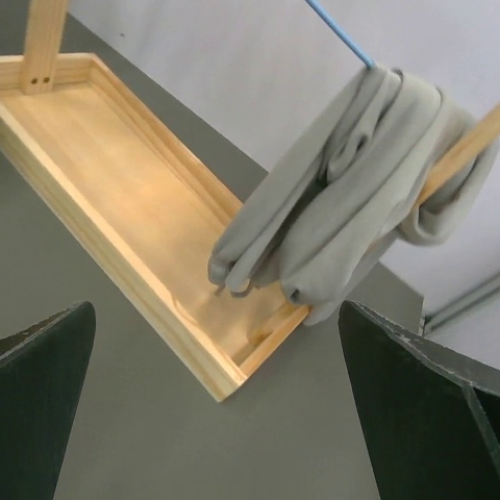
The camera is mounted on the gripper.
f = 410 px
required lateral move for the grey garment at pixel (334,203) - Right
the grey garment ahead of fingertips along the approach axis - 17cm
